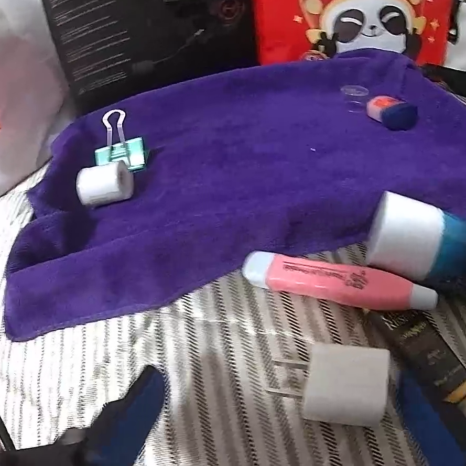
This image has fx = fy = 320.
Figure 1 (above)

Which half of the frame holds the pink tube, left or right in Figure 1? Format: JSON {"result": "right"}
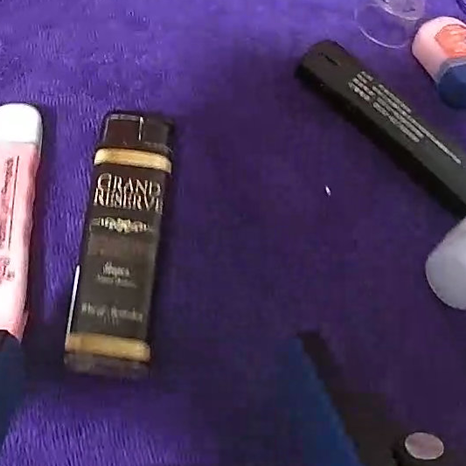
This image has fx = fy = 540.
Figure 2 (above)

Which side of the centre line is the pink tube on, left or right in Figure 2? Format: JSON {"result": "left"}
